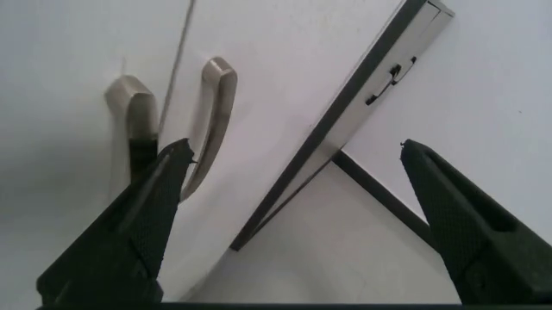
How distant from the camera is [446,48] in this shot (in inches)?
35.80

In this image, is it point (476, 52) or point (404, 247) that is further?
point (404, 247)

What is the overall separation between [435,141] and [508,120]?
218 millimetres

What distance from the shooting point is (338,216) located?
1.109 meters

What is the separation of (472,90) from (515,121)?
0.529 feet

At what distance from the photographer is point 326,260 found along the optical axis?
94.9 centimetres

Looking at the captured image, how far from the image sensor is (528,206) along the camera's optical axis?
0.960 meters

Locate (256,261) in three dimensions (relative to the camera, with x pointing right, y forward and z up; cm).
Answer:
(-5.2, 83.9, -30.1)

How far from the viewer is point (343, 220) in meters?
1.103

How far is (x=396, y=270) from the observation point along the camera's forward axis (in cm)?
105.4

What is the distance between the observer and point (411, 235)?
1.231 m

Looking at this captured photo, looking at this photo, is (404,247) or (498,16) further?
(404,247)

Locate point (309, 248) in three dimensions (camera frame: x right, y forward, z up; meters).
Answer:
(0.118, 0.953, -0.299)

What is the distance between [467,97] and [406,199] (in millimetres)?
453

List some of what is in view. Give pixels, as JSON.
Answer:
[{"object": "handles", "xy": [222, 114]}]

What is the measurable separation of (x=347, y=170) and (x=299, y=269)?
0.537 metres

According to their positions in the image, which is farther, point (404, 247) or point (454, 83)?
point (404, 247)

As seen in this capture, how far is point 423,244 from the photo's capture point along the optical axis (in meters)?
1.231
